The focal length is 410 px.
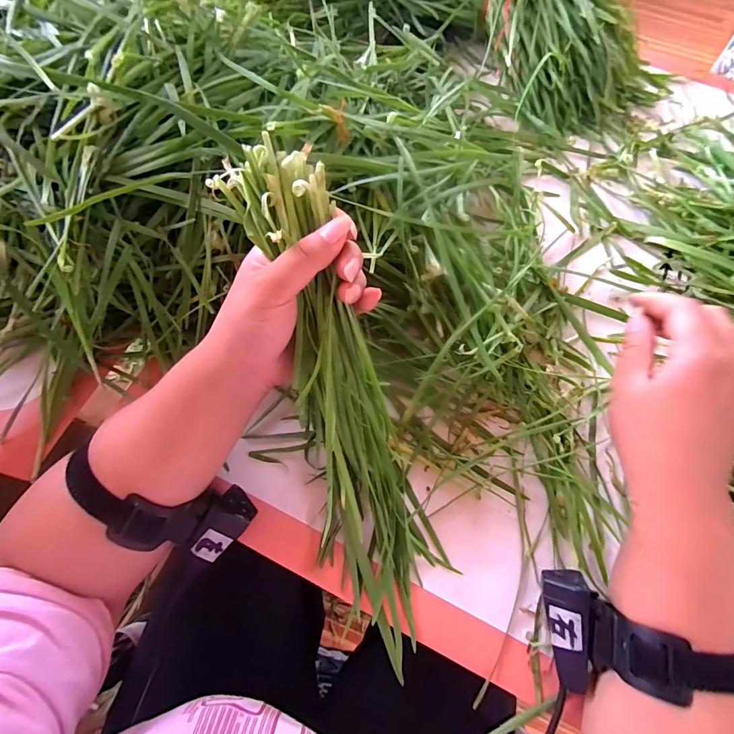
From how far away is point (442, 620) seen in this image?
0.314m

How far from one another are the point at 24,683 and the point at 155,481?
4.57 inches

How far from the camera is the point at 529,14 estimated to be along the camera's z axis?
0.484 m

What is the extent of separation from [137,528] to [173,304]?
0.170 m

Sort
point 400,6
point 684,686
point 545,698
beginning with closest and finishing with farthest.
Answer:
1. point 684,686
2. point 545,698
3. point 400,6

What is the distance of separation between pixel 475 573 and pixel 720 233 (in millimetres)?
416

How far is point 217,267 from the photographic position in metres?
0.328

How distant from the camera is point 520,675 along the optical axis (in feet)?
0.995

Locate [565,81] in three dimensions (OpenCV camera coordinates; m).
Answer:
(0.236, -0.339, 0.485)

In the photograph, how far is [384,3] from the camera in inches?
20.92

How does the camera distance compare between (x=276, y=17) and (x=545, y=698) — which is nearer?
(x=545, y=698)

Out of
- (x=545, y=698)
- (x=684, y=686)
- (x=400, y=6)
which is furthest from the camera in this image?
(x=400, y=6)

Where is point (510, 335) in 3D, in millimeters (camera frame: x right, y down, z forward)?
(122, -27, 349)

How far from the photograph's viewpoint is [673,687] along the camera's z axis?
0.771ft

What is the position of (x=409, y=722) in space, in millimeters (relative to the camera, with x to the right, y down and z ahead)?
(52, 429, 493)

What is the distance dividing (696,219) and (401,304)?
13.11 inches

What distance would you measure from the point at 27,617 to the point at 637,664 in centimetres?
36.9

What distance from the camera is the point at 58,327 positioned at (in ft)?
1.106

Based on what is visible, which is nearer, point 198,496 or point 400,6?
point 198,496

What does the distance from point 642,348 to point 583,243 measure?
0.678 ft

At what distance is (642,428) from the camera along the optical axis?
26.5 cm

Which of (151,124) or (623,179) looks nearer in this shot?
(151,124)

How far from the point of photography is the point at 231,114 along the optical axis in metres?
0.331
